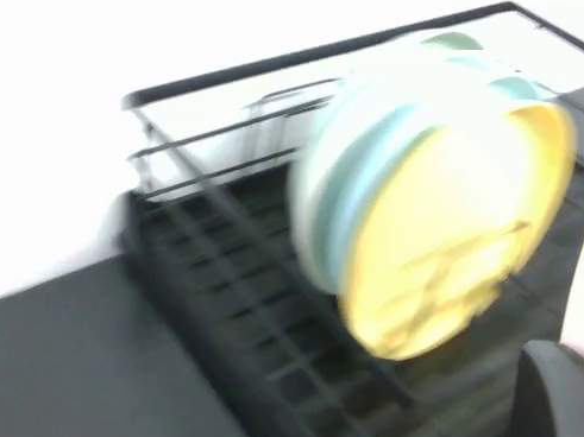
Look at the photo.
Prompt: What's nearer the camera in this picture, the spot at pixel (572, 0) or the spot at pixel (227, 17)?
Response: The spot at pixel (227, 17)

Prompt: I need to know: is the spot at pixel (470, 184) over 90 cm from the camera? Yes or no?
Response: No

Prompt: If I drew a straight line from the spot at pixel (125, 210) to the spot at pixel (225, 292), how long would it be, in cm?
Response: Approximately 11.3 cm

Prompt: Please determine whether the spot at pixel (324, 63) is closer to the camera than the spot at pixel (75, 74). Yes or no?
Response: No

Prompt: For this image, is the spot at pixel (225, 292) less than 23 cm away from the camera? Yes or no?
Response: No

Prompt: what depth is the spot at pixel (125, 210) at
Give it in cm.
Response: Approximately 58.1 cm

